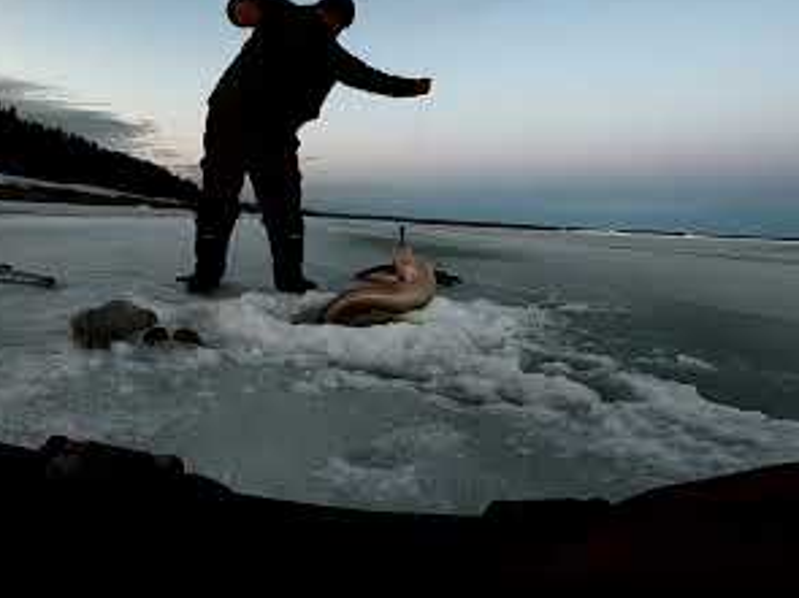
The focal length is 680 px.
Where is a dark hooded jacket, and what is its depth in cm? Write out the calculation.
Location: (291, 69)
Edges: (231, 66), (415, 85)
Size in the image = sqrt((415 - 231)^2 + (85 - 66)^2) = 185 px
Actual size ≈ 99.8 cm
Depth = focal length * actual size / size in the image = 680 * 99.8 / 185 = 366.8 cm
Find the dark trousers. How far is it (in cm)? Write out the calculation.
Location: (269, 193)
Edges: (239, 117), (277, 280)
Size in the image = sqrt((277 - 239)^2 + (280 - 117)^2) = 167 px
Actual size ≈ 91.7 cm
Depth = focal length * actual size / size in the image = 680 * 91.7 / 167 = 373.4 cm
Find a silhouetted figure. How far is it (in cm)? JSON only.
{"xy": [274, 123], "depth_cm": 369.7}
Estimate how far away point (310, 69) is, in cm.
367.1
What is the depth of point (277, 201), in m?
3.756
